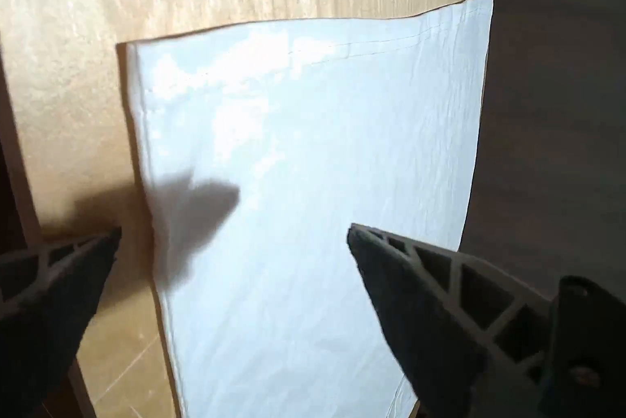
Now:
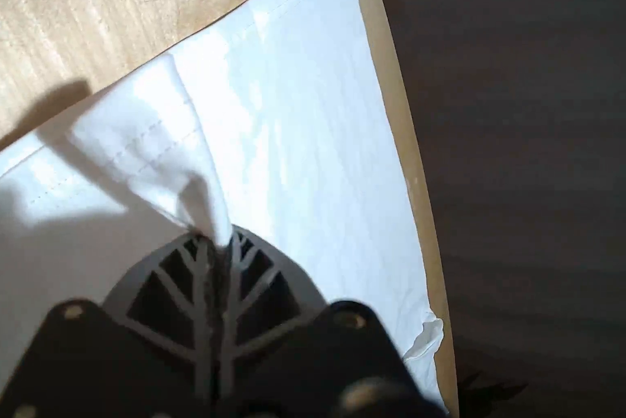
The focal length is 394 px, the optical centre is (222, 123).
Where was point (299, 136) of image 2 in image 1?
[461, 95]
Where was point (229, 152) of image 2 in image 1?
[447, 81]
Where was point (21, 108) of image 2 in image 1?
[418, 1]
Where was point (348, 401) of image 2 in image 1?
on the gripper
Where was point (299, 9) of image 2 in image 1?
[477, 19]
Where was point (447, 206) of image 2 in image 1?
hidden
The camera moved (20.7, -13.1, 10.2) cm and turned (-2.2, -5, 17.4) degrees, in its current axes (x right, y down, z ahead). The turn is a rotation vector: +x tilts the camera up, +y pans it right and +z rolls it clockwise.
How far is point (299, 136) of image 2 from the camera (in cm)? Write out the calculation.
In image 1: (461, 95)
Lens distortion: too large to triangulate
Depth ≈ 26.7 cm
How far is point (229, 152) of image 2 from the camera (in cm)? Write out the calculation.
In image 1: (447, 81)
Lens distortion: too large to triangulate
Depth ≈ 22.4 cm
